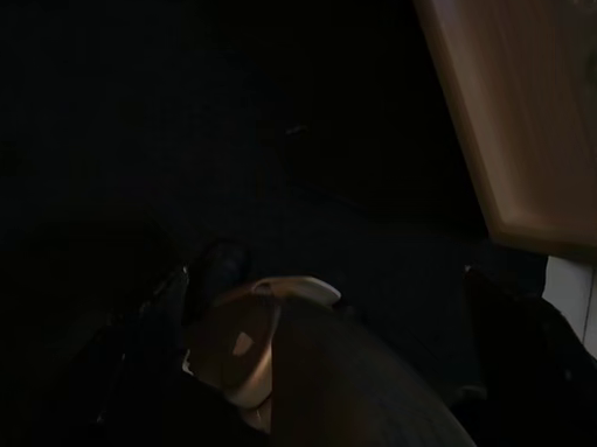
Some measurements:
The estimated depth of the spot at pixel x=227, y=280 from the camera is 59.3cm.
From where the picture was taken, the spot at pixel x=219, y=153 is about 59.8cm away.
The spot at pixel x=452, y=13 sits 56.1cm from the camera.
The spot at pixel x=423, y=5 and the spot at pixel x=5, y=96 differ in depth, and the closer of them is the spot at pixel x=5, y=96.
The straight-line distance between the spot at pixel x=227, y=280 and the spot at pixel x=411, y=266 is 28.3cm.
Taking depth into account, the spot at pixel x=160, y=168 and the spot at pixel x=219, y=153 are 7.5cm apart.
